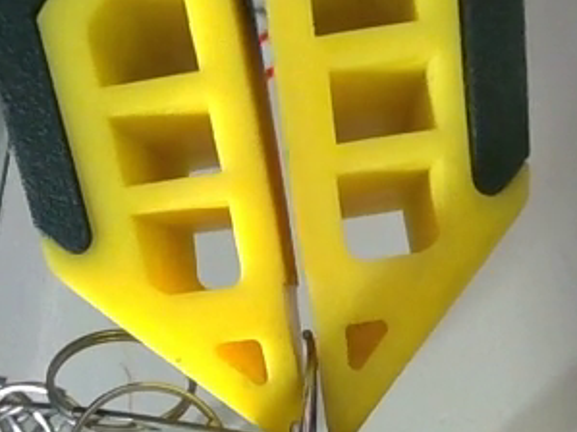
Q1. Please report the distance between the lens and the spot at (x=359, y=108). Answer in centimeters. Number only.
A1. 8.8

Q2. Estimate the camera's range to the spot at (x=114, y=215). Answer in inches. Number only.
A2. 3.4

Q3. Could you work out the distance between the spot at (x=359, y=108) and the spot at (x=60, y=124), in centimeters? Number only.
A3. 3.4

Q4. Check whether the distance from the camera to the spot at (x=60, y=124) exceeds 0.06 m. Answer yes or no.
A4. yes

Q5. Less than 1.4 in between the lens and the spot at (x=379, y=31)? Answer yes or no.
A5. no

